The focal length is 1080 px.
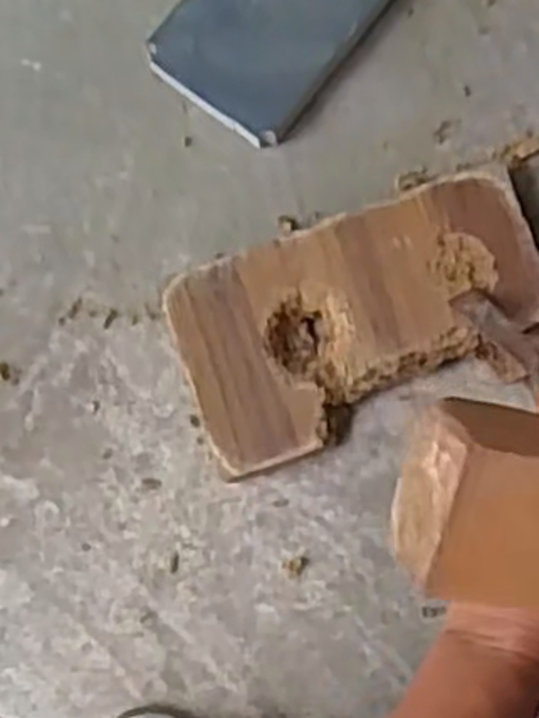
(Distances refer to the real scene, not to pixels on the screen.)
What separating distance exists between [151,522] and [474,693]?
0.948 feet

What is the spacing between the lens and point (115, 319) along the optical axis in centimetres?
66.6

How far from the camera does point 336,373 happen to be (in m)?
0.630

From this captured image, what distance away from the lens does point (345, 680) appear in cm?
61.2

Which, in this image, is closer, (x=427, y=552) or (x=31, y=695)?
(x=427, y=552)

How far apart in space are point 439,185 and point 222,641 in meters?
0.296

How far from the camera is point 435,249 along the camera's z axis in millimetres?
632

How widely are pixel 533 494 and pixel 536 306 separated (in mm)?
317

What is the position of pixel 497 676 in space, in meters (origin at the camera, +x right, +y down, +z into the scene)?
(0.088, 0.123, 0.400)

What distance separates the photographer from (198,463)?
2.118 ft

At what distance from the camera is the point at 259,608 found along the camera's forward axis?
2.051 ft

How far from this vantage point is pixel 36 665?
63.5cm

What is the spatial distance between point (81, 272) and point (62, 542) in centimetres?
16.4

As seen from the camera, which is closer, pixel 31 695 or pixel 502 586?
pixel 502 586

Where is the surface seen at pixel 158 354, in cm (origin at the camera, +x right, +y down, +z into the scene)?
(-6.6, -0.1, 66.1)

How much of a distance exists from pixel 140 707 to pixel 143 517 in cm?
11.1

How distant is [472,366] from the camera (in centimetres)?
63.4

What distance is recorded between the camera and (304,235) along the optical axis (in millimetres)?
639

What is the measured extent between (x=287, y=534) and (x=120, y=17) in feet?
1.093

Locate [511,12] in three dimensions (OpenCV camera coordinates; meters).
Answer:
(0.147, -0.206, 0.667)
